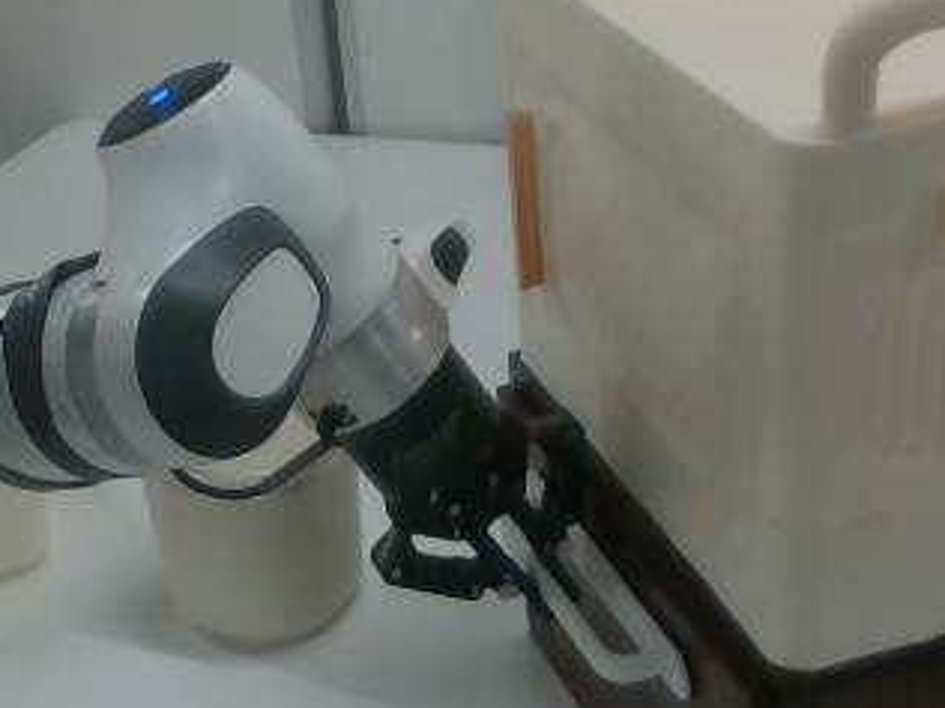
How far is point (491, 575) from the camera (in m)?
0.96
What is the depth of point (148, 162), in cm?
77.2
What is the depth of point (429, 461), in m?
0.88
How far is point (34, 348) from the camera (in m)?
0.79
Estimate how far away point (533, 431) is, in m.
0.93
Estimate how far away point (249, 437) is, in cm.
77.4
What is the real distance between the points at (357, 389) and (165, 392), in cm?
12.9
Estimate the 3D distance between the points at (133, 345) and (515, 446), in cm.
25.2
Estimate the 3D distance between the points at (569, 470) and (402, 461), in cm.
10.4
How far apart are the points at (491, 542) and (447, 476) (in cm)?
6.5
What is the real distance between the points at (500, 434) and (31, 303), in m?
0.25
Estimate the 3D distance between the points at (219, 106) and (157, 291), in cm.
9.1
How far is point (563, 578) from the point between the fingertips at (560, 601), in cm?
2.5
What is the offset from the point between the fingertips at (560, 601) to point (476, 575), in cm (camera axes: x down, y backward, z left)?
-1.5, 3.1, 4.9
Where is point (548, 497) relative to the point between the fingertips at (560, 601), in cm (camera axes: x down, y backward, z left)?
-5.6, 2.4, 1.0
